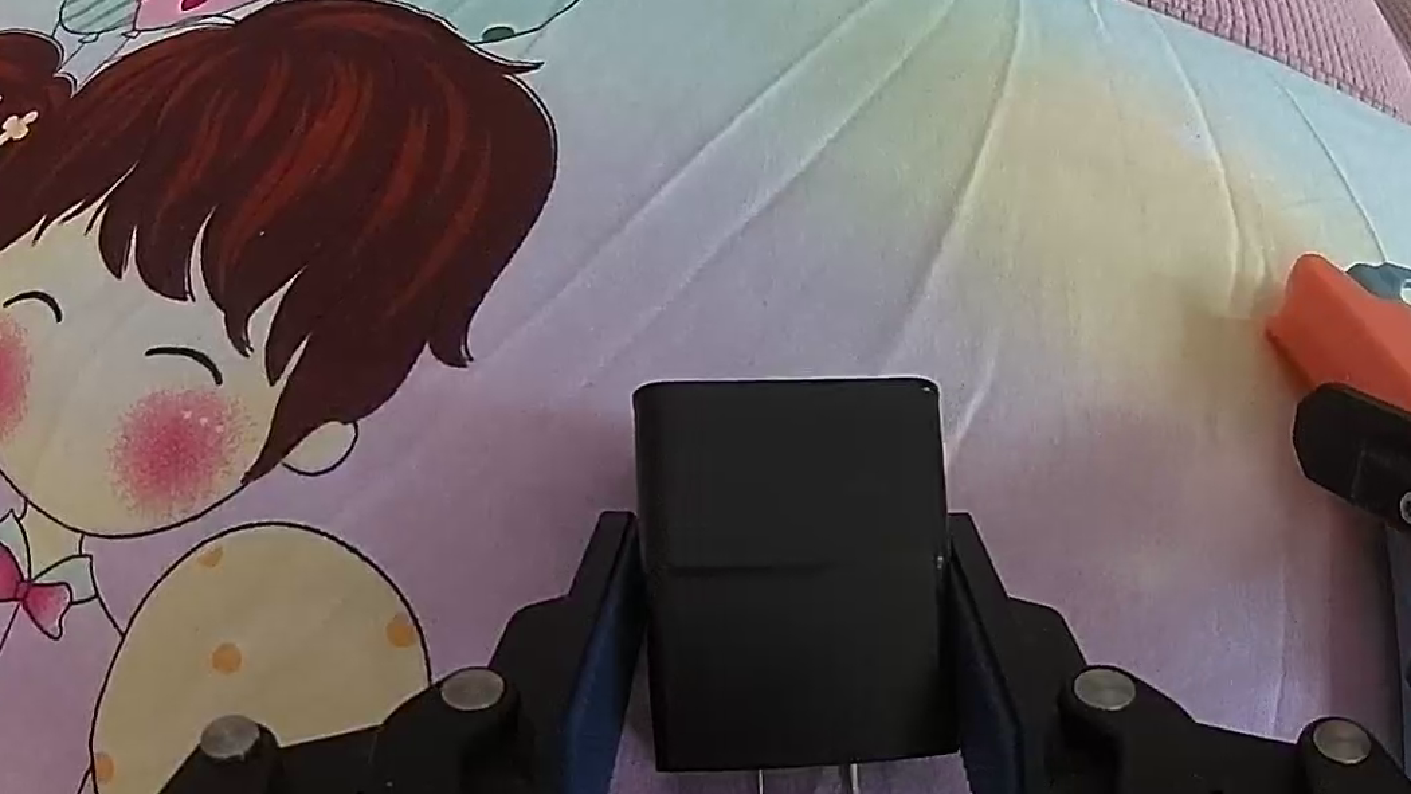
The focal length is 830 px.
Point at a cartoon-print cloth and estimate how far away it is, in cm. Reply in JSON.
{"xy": [255, 246], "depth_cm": 13.7}
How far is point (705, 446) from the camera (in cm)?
10.3
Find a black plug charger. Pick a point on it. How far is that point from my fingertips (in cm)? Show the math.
Where the fingertips would meet: pixel (776, 541), depth ≈ 13.1 cm
Black plug charger: pixel (792, 507), depth ≈ 10.1 cm
Ahead = object depth − fingertip depth = 10.1 − 13.1 = -3.0 cm
Right of the fingertips ≈ 0.2 cm
Down from the fingertips ≈ -1.2 cm
Straight-line distance = √(ahead² + right² + down²) = √((-3.0)² + 0.2² + (-1.2)²) = 3.2 cm
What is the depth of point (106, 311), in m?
0.124
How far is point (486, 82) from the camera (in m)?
0.170
